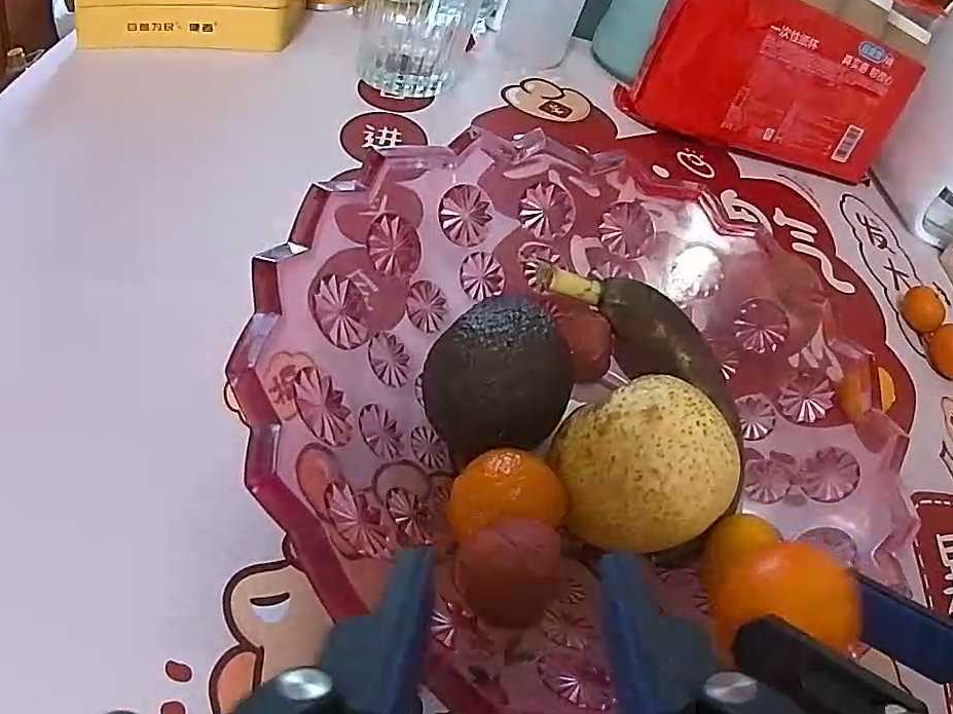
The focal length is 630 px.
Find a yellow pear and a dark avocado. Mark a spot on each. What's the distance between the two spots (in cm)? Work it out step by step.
Yellow pear: pixel (651, 463), depth ≈ 19.9 cm
Dark avocado: pixel (497, 381), depth ≈ 22.1 cm
Offset in the image plane ≈ 5.7 cm
Depth offset = 22.1 - 19.9 = 2.2 cm
Total distance = sqrt(offset in the image plane^2 + depth offset^2) = sqrt(5.7^2 + 2.2^2) = 6.1 cm
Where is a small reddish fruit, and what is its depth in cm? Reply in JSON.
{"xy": [507, 587], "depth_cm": 18.5}
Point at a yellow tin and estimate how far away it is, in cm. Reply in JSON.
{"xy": [193, 1], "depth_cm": 35.2}
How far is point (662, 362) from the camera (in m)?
0.275
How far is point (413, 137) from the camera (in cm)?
37.8
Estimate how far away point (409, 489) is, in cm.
23.0
